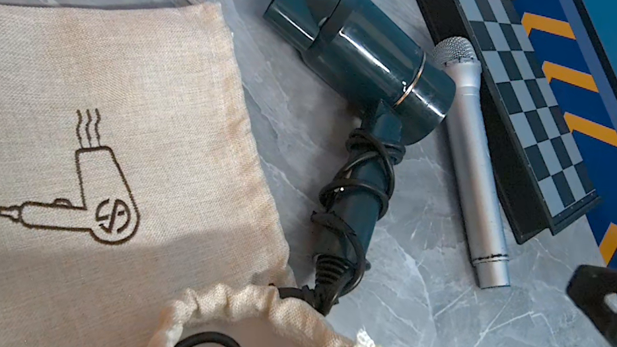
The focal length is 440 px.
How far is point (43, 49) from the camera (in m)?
0.239
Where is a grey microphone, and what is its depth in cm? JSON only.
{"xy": [473, 161], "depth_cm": 41.8}
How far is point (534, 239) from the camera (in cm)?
49.4
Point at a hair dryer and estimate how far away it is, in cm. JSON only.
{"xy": [366, 50], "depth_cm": 32.8}
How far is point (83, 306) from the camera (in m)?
0.214
